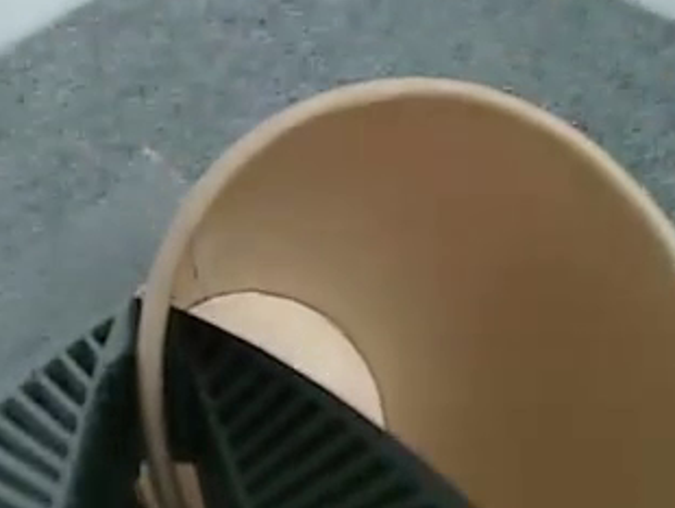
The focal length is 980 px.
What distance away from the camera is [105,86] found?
48.1cm

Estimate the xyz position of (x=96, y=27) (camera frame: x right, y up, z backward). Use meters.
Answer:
(-0.128, 0.121, -0.510)

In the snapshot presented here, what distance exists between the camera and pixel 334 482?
0.097 metres

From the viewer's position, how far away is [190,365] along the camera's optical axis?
117mm

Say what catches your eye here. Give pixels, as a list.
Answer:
- tan paper cup (508,291)

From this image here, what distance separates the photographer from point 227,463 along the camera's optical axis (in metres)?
0.101

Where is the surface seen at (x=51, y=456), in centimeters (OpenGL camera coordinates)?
(-2.9, -2.0, -9.8)

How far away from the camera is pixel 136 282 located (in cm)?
40.8

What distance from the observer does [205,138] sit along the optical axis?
1.529 ft

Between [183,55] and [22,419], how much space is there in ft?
1.377

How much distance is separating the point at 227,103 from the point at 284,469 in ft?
1.308

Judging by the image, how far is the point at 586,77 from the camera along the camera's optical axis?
0.527 metres

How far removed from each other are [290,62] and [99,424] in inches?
16.45

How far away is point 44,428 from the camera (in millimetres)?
102

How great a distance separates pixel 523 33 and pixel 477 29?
0.081 ft
